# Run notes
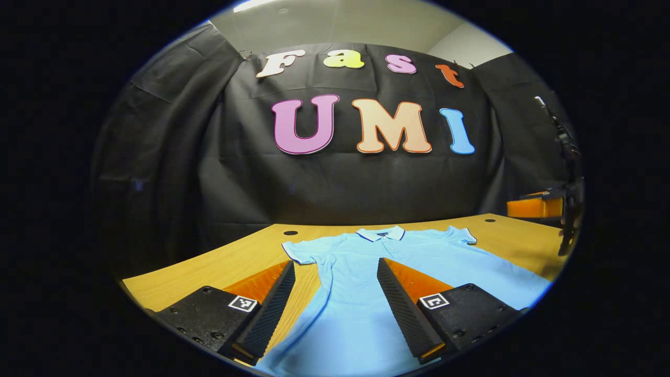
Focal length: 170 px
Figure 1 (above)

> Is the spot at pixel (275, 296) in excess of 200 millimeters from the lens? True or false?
False.
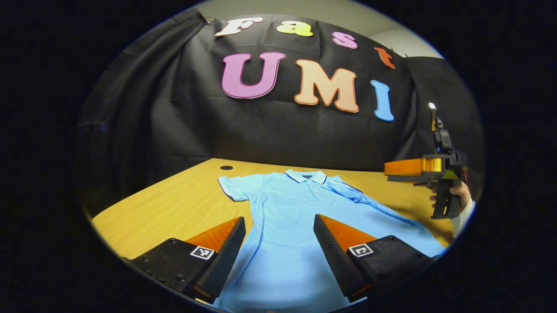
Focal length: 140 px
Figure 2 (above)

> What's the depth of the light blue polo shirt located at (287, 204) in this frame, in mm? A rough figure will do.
That's 296 millimeters.
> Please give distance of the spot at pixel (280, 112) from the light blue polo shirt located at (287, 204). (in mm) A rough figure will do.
The distance is about 463 millimeters.
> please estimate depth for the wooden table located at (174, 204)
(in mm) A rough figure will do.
Maybe 226 millimeters.
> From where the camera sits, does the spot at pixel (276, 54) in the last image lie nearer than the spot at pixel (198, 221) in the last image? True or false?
False.
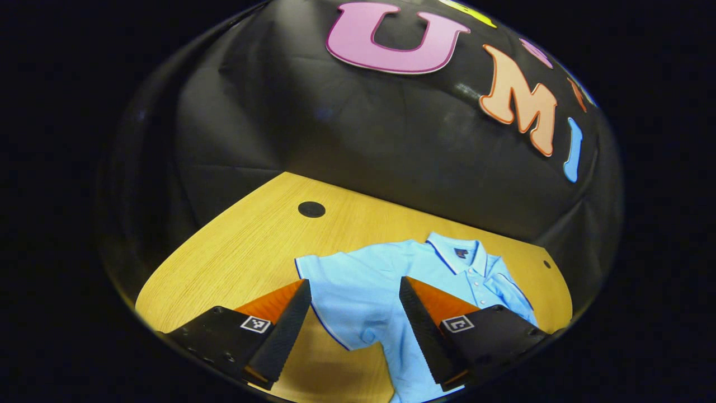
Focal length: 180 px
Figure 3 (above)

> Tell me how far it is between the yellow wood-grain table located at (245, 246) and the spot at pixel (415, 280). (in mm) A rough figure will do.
Around 221 millimeters, point to point.
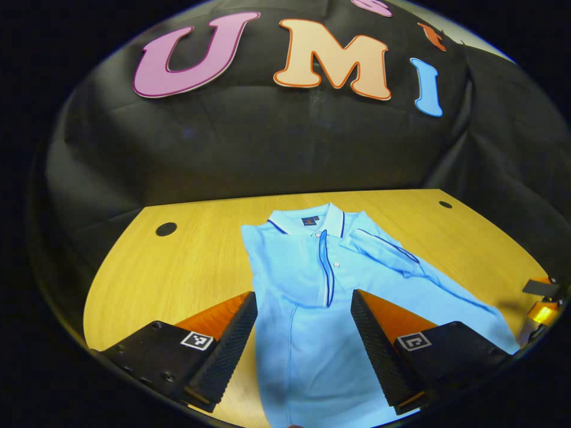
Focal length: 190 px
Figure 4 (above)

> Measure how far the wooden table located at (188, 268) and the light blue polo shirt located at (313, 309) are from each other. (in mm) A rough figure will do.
I'd say 208 millimeters.
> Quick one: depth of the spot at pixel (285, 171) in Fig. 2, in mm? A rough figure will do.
591 millimeters, roughly.
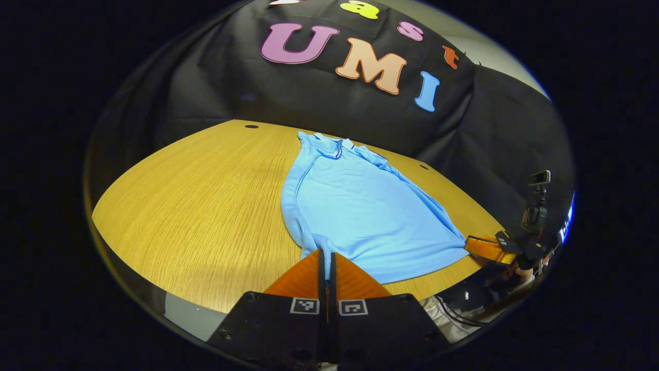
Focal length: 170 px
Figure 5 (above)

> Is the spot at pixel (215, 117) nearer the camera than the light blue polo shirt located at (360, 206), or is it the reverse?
The light blue polo shirt located at (360, 206) is nearer the lens.
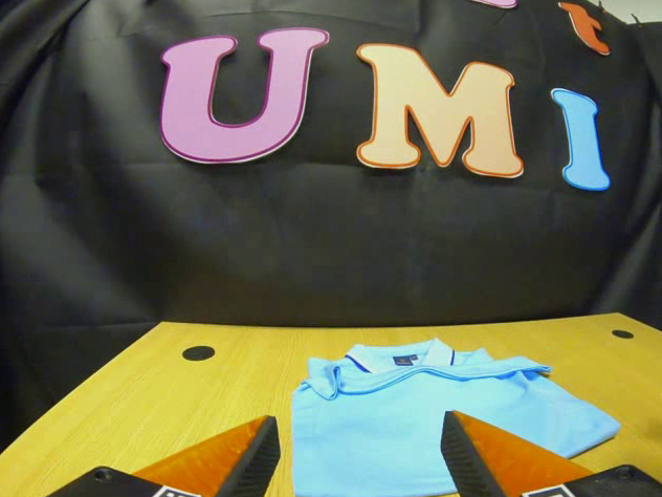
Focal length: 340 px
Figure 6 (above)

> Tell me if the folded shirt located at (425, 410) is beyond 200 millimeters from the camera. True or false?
True.
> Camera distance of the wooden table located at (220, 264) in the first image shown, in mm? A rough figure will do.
Somewhere near 273 millimeters.
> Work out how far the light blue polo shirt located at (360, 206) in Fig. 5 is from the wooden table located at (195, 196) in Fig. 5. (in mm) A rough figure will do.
Looks like 245 millimeters.
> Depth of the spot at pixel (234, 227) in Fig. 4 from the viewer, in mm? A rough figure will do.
About 391 millimeters from the camera.
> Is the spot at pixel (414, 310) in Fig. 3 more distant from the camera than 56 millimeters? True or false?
True.
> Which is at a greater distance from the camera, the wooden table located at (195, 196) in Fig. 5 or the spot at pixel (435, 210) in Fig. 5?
The spot at pixel (435, 210) in Fig. 5 is farther.
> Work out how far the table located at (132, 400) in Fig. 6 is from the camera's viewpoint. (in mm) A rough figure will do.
Estimated at 328 millimeters.
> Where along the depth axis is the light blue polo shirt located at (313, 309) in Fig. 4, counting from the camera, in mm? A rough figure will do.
It's 205 millimeters away.
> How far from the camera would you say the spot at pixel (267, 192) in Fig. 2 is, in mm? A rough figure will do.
Its depth is about 356 millimeters.
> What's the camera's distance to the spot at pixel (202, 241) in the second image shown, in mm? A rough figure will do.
Roughly 78 millimeters.
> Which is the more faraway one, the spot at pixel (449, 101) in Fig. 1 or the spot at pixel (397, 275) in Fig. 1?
The spot at pixel (449, 101) in Fig. 1.
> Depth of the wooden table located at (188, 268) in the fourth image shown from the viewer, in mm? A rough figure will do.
Approximately 274 millimeters.
